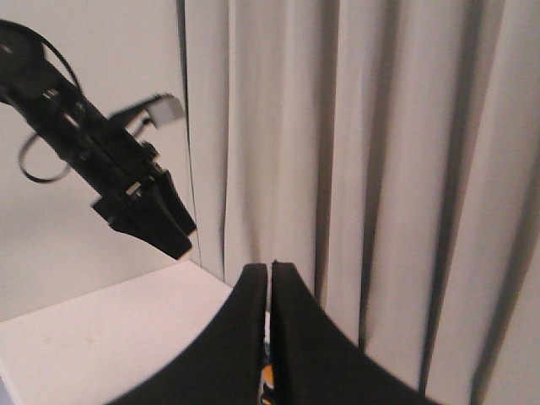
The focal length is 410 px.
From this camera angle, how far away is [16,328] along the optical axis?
2.703 ft

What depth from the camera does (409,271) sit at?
2.117 feet

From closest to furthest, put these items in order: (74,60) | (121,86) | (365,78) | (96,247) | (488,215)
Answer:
(488,215)
(365,78)
(74,60)
(121,86)
(96,247)

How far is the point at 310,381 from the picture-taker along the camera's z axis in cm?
6.2

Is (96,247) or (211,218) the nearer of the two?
(96,247)

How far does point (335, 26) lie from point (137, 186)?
450mm

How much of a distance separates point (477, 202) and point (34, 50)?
20.58 inches

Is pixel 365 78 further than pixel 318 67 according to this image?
No

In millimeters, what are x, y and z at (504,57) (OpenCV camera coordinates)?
(270, -153, 476)

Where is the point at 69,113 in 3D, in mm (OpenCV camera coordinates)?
(-175, -70, 370)

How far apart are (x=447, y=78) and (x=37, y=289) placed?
0.854 metres

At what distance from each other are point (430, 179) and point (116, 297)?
723 mm

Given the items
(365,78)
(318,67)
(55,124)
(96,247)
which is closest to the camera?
(55,124)

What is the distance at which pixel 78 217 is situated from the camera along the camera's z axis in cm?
88.2

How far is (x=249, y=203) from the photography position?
909 millimetres

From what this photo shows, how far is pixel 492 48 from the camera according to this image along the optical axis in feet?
1.680

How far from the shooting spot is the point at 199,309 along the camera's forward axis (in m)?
0.931

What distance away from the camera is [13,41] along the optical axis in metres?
0.359

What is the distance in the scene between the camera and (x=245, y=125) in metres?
0.836

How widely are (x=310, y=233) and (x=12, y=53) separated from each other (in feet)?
1.859

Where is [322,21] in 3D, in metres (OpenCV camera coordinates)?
(0.089, -0.275, 0.673)

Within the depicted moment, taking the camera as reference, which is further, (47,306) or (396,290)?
(47,306)

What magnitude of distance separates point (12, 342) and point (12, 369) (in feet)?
0.253
